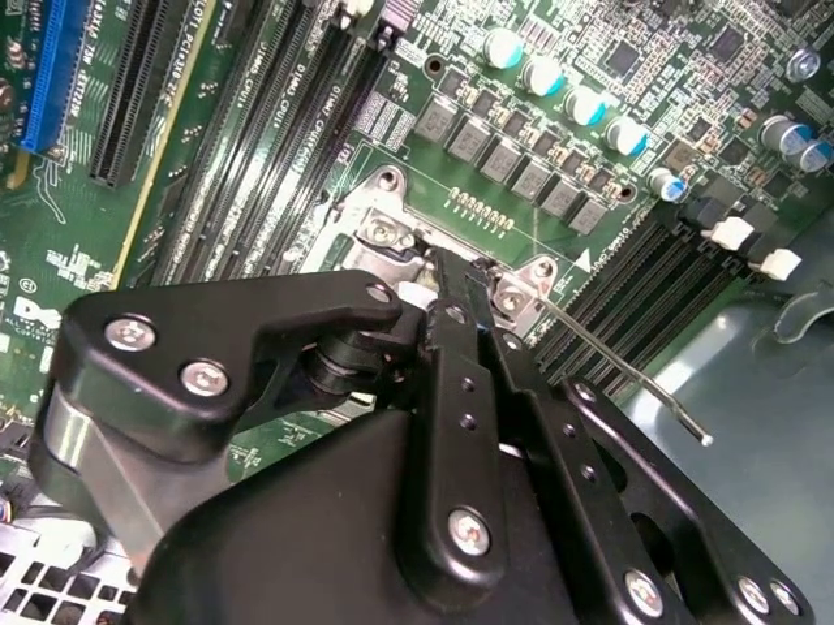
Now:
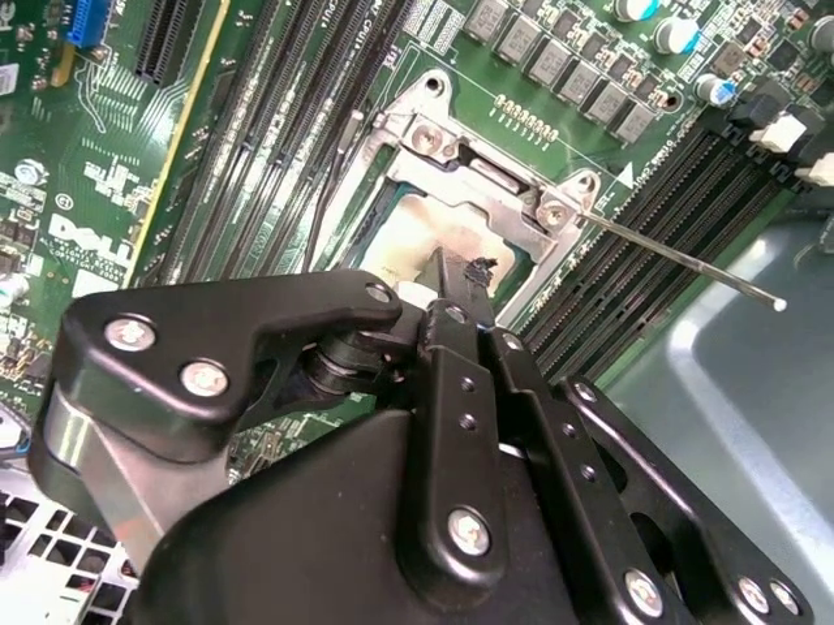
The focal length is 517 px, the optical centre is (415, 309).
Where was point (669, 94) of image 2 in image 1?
[622, 186]
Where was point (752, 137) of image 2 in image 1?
[702, 234]
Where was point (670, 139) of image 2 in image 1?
[626, 227]
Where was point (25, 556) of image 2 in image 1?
[0, 611]
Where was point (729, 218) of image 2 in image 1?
[687, 299]
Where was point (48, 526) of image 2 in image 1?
[24, 579]
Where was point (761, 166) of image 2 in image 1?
[712, 260]
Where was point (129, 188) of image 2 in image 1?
[91, 273]
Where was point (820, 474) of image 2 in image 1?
hidden
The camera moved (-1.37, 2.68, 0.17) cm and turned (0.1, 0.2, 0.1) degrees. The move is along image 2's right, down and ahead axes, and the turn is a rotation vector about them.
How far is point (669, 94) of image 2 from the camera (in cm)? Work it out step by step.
Match in image 1: (622, 186)
Lens distortion: small
Corrected for the turn = (622, 186) rotated by (-0.1, -0.2, -0.1) degrees = (620, 187)
Disparity in y = 187 - 94 = 93 px
Pixels from centre = 187 - 309 = -122 px
Depth = (focal length · move down - pixels from centre · move ahead) / disparity = (517 · 2.68 - (-122) · 0.17) / 93 = (1385.56 - (-20.74)) / 93 = 1406.3 / 93 = 15.1 cm
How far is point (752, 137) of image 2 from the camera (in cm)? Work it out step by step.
Match in image 1: (702, 234)
Lens distortion: small
Corrected for the turn = (702, 234) rotated by (-0.1, -0.2, -0.1) degrees = (699, 235)
Disparity in y = 235 - 137 = 98 px
Pixels from centre = 235 - 309 = -74 px
Depth = (focal length · move down - pixels from centre · move ahead) / disparity = (517 · 2.68 - (-74) · 0.17) / 98 = (1385.56 - (-12.58)) / 98 = 1398.14 / 98 = 14.3 cm
